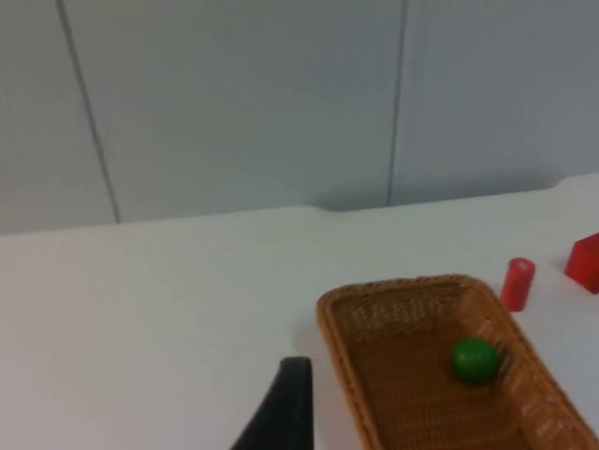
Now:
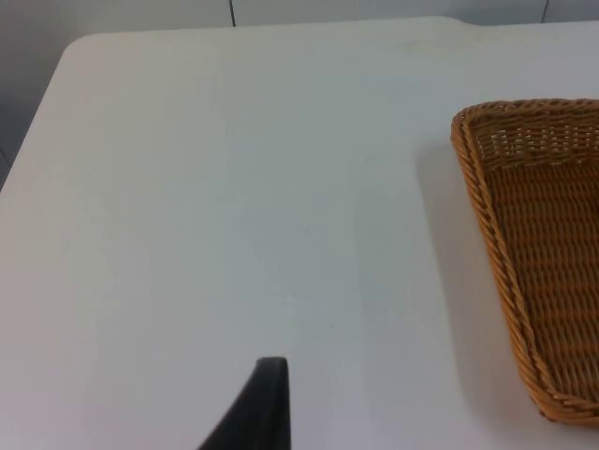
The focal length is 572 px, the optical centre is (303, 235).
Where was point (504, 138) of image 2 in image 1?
[364, 314]
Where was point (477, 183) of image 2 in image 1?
[341, 360]
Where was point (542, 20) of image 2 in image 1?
[388, 202]
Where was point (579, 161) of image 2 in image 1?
[429, 328]
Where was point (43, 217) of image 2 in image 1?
out of view
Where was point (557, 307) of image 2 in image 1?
out of view
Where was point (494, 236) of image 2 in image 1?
[358, 411]
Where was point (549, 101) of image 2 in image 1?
[394, 281]
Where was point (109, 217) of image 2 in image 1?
out of view
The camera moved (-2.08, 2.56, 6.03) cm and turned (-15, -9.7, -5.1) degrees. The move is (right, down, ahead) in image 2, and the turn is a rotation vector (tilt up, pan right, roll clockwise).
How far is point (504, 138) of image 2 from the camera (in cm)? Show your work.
In image 1: (364, 314)
Lens distortion: small
Without the rotation = (364, 314) rotated by (15, 9.7, 5.1) degrees = (464, 173)
Disparity in x = 464 - 504 = -40 px
Pixels from centre = 464 - 303 = 161 px
Depth = (focal length · move right - pixels from centre · move ahead) / disparity = (572 · (-2.08) - 161 · 6.03) / (-40) = (-1189.76 - 970.83) / (-40) = -2160.59 / (-40) = 54.0 cm
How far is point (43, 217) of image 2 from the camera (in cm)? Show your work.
In image 1: out of view, so can't triangulate
Depth ≈ 55.9 cm
